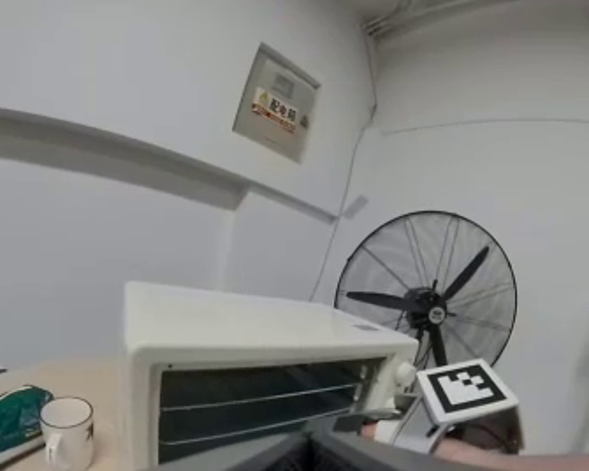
Please tell me whether point <303, 241> or point <377, 71> is farther from the camera.
Point <377, 71>.

Give me the depth of point <380, 129>.
Around 1.81 m.

What's the camera's distance to point <491, 389>?
Around 0.15 m.

Distance of point <69, 449> from the lens?
Around 0.21 m.

